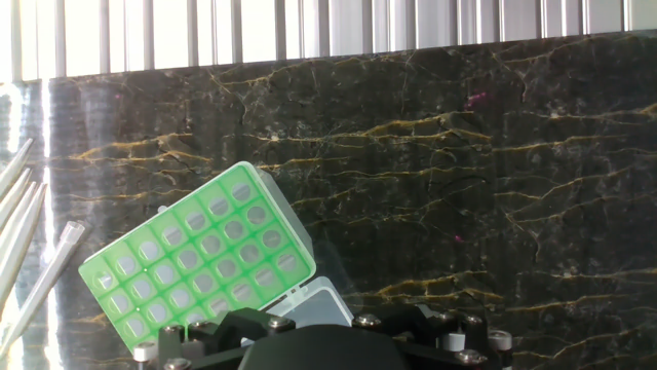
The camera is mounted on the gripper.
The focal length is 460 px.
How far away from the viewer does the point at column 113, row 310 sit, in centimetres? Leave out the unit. 28.7
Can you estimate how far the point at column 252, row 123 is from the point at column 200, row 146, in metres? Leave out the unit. 0.050
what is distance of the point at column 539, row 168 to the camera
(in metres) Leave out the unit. 0.424
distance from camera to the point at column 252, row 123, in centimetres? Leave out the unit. 41.9
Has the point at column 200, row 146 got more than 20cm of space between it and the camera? Yes.
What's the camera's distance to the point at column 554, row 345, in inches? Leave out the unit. 16.7
